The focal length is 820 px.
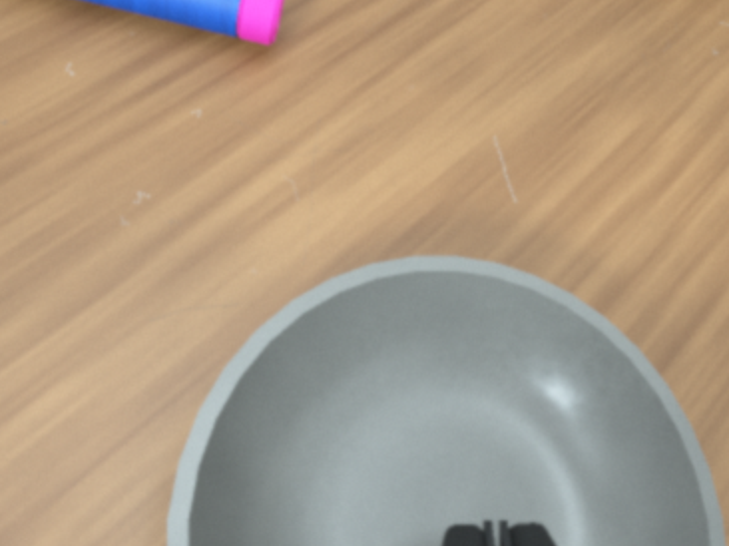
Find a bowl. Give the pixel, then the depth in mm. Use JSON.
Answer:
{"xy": [421, 449], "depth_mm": 158}

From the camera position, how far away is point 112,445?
0.153 m

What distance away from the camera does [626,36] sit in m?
0.216

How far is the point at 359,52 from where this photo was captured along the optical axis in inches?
7.77

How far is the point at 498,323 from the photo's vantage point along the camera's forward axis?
6.32 inches

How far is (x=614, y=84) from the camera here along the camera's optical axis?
208 mm

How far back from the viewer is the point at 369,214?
0.591ft

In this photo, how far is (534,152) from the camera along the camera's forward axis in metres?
0.195

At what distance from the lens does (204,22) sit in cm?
18.4

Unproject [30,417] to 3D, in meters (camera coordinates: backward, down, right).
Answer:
(-0.152, 0.025, -0.058)

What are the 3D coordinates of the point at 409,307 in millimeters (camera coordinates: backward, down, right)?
(-157, 6, 9)
